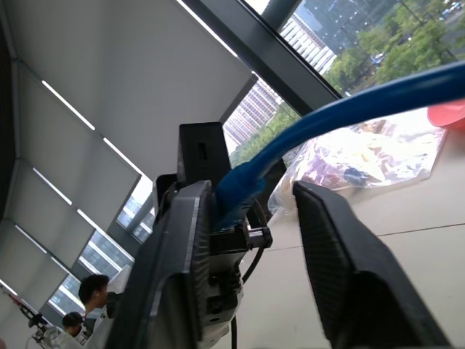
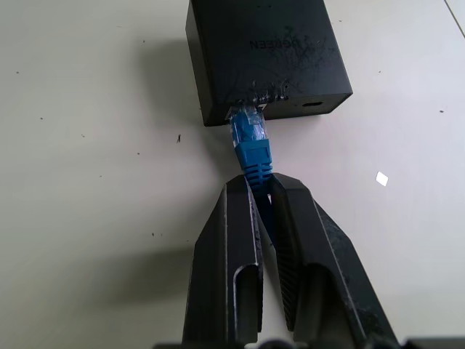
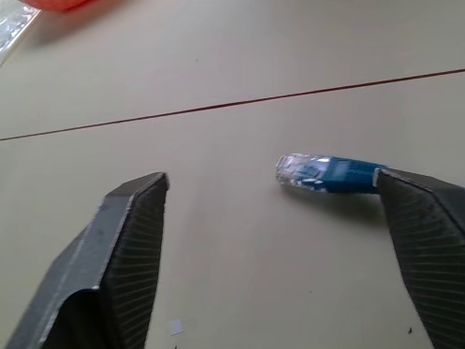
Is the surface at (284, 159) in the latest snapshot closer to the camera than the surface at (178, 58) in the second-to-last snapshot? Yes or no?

no

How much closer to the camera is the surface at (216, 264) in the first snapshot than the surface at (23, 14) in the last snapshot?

0.22 m

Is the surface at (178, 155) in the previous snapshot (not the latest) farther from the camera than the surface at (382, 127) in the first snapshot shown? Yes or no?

no

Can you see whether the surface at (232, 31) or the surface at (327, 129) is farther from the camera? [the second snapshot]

the surface at (327, 129)

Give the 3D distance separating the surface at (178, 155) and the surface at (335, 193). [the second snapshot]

0.06 m

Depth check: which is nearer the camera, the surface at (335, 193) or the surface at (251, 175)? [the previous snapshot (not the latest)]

the surface at (251, 175)

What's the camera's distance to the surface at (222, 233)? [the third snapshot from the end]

0.14 m

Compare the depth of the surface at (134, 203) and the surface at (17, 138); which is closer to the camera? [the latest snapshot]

the surface at (134, 203)

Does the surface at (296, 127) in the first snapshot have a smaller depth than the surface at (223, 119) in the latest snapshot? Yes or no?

yes

